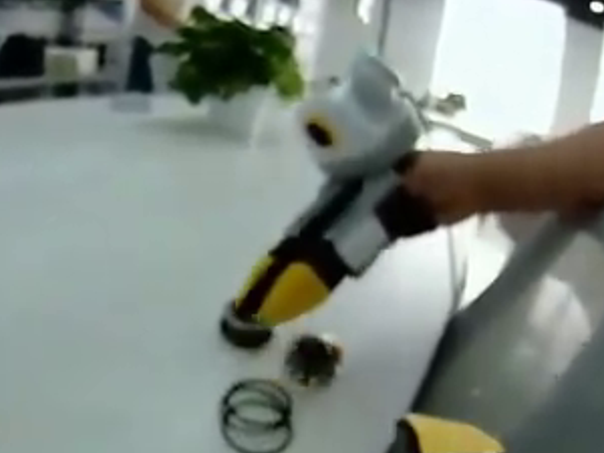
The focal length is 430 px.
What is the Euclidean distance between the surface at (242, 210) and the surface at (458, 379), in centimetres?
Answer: 34.9cm
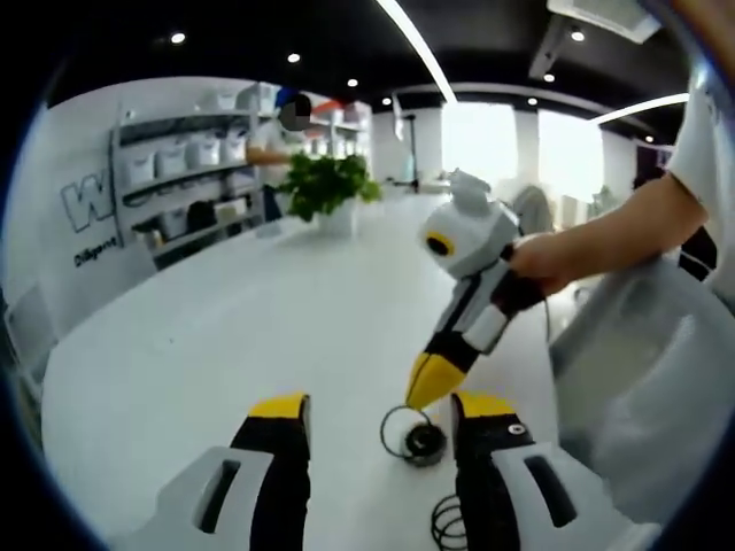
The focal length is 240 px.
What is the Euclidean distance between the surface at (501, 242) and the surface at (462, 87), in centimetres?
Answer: 505.5cm
